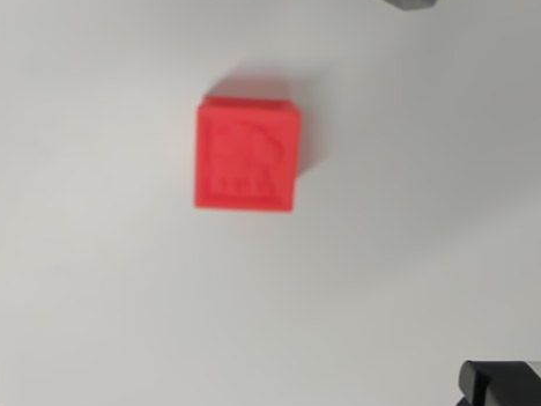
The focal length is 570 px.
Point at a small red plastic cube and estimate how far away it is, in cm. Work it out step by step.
Position in the image: (246, 135)
Opposite edges: (198, 151), (297, 157)
Apparent size = sqrt((297 - 198)**2 + (157 - 151)**2) = 99 px
Real size ~ 5.4 cm
Distance from the camera = focal length * real size / apparent size = 570 * 5.4 / 99 = 31.1 cm
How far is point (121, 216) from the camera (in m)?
0.37
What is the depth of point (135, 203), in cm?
36.4
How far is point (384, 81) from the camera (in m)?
0.34
